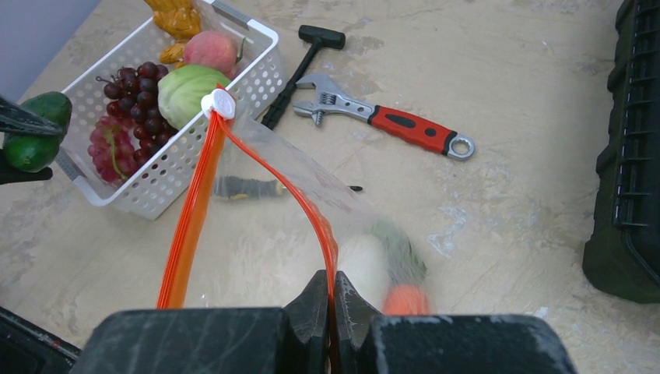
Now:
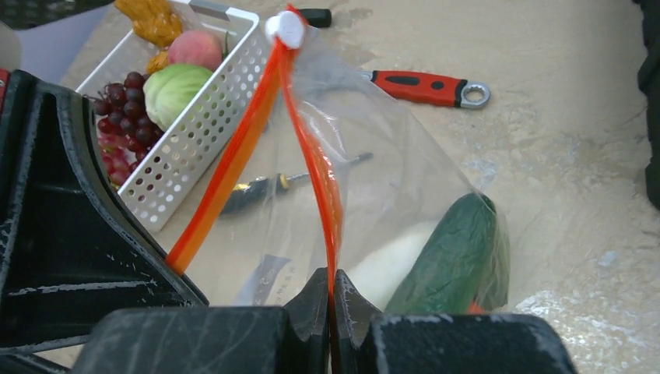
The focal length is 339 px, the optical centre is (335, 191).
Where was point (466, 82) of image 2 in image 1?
[456, 134]
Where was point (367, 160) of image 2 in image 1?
[357, 192]
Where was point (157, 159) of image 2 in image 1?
[164, 157]
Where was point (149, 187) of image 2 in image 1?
[153, 181]
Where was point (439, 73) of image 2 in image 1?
[433, 119]
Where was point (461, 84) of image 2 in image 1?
[451, 135]
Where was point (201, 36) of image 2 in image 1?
[219, 39]
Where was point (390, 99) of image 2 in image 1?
[386, 135]
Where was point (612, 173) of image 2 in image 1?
[559, 241]
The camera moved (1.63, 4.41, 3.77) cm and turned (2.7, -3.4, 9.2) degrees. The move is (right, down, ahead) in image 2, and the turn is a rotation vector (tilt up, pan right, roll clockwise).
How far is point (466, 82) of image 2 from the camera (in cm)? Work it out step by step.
In image 1: (456, 134)
Lens distortion: small
Without the rotation = (456, 134) rotated by (-2.7, 3.4, -9.2) degrees = (468, 129)
Disparity in y = 129 - 82 = 47 px
Pixels from centre = 129 - 191 = -62 px
Depth = (focal length * move down - pixels from centre * move ahead) / disparity = (339 * 4.41 - (-62) * 3.77) / 47 = (1494.99 - (-233.74)) / 47 = 1728.73 / 47 = 36.8 cm
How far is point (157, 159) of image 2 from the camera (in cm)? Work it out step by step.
In image 1: (164, 157)
Lens distortion: small
Without the rotation = (164, 157) rotated by (-2.7, 3.4, -9.2) degrees = (187, 199)
Disparity in y = 199 - 159 = 40 px
Pixels from centre = 199 - 191 = 8 px
Depth = (focal length * move down - pixels from centre * move ahead) / disparity = (339 * 4.41 - 8 * 3.77) / 40 = (1494.99 - 30.16) / 40 = 1464.83 / 40 = 36.6 cm
